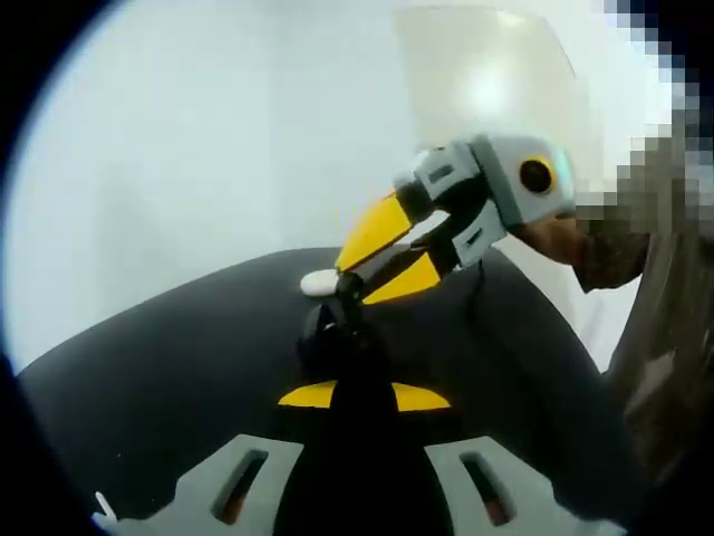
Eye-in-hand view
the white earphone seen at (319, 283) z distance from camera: 291 mm.
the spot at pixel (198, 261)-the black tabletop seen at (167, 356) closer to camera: The black tabletop seen at (167, 356).
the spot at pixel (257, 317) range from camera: 246 mm.
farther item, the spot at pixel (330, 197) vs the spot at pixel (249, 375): The spot at pixel (330, 197).
